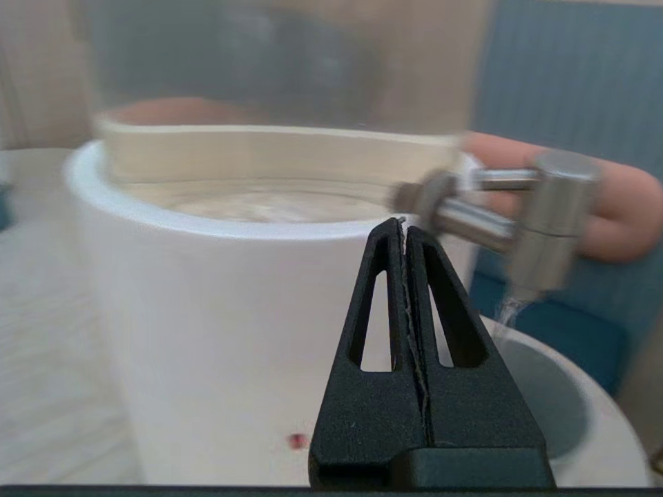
- the cup @ <538, 393> depth from viewpoint: 22.4 cm
- depth reading for the point at <522, 59>: 95.5 cm
- estimated depth of the tap @ <547, 214>: 15.5 cm
